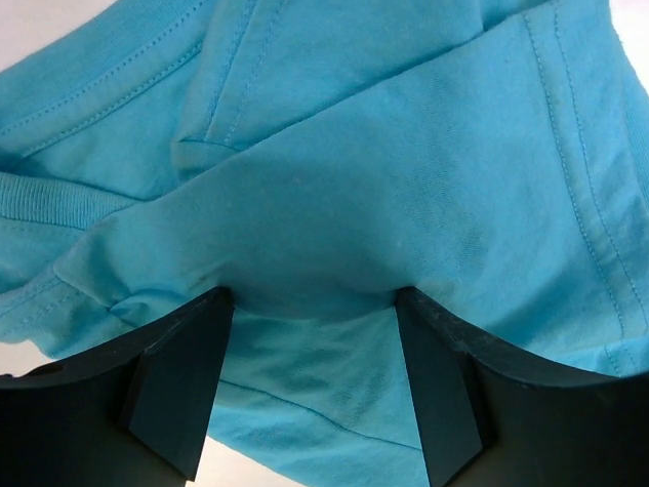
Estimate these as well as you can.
Could you figure out which of the spot at pixel [187, 288] and the spot at pixel [197, 340] is farther away?

The spot at pixel [187, 288]

depth of the spot at pixel [455, 172]

128 mm

Does the gap between the lens and the spot at pixel [554, 228] exceed 70 mm? True or false?

True

The spot at pixel [503, 145] further away than the spot at pixel [247, 393]? True or false?

False

What's the spatial distance between the spot at pixel [247, 393] and the spot at pixel [455, 172]?

112 mm

Camera distance of the spot at pixel [341, 392]?

157 mm

